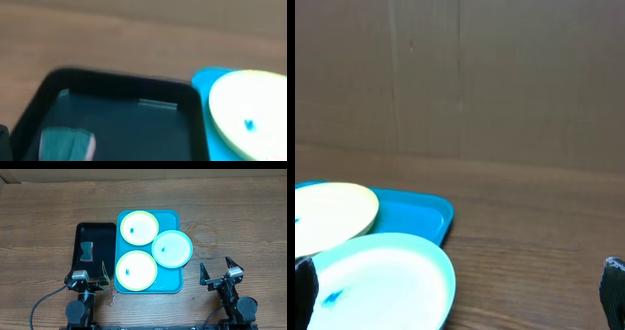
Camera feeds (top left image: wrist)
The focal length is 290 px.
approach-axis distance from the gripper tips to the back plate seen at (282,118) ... 0.230 m.
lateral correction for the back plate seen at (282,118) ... Right.
